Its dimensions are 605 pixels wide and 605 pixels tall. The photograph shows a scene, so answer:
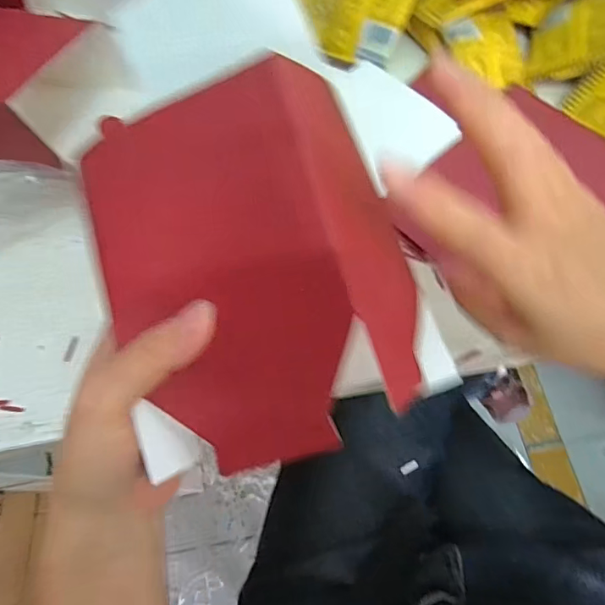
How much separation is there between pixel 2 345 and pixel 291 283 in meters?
0.249

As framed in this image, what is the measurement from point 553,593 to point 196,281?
1.170 ft

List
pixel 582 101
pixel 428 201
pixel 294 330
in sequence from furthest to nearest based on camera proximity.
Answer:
1. pixel 582 101
2. pixel 294 330
3. pixel 428 201

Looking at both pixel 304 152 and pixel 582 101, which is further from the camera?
pixel 582 101

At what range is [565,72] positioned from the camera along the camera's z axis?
36.1cm

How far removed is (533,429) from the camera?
3.103 ft

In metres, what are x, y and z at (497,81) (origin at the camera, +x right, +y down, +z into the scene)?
(0.161, -0.182, 0.376)

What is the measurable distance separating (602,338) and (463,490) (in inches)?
10.71

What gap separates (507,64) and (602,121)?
0.287 feet

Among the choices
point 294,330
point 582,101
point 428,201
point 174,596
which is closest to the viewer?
point 428,201

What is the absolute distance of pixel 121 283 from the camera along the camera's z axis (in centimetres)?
20.0

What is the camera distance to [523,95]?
371 mm

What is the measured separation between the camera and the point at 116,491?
19.8 centimetres

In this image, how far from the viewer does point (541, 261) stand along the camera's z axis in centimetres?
18.1

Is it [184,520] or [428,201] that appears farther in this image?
[184,520]

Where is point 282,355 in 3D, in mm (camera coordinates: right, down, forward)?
(-8, 21, 192)

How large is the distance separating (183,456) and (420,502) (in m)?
0.249

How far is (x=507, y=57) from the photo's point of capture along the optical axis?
377 millimetres

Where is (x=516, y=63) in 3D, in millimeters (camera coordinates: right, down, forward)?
(176, -197, 374)

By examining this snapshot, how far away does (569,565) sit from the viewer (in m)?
0.369

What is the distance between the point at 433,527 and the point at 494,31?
0.412m

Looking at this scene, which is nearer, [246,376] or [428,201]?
[428,201]

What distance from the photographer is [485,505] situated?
41.0cm
